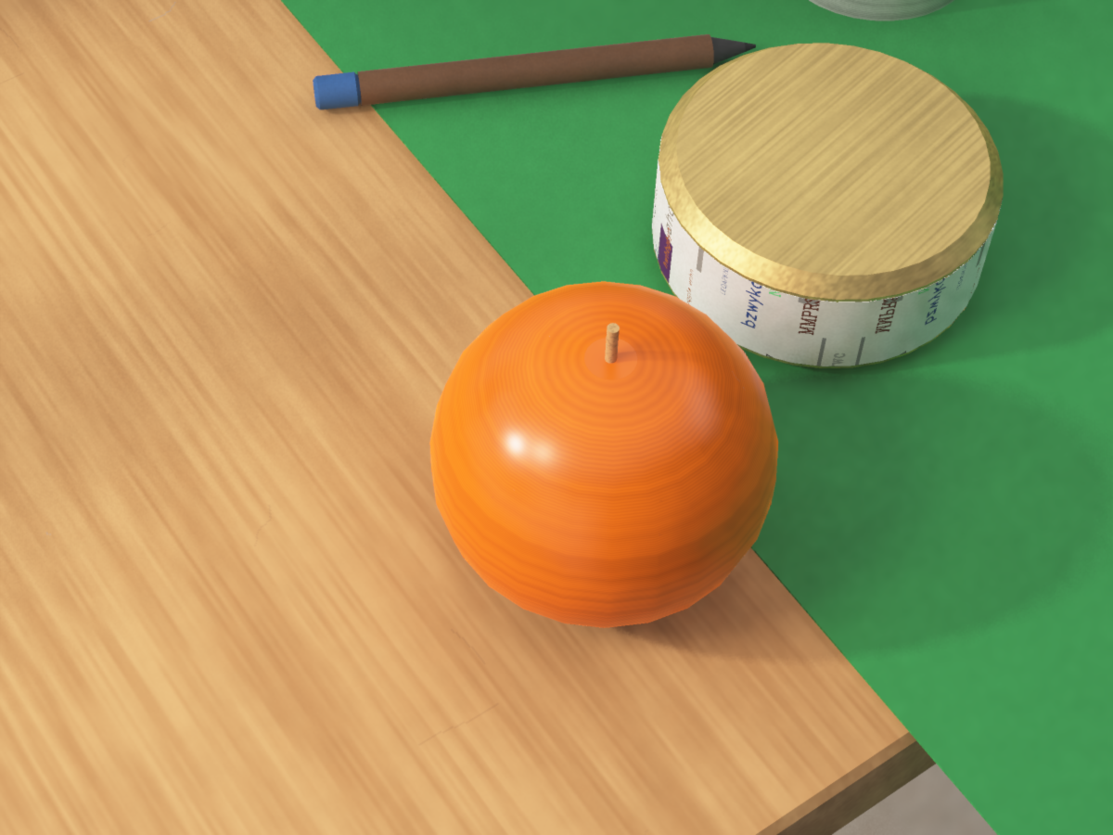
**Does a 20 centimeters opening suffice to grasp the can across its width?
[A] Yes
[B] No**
A

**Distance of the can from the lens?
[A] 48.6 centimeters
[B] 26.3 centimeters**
A

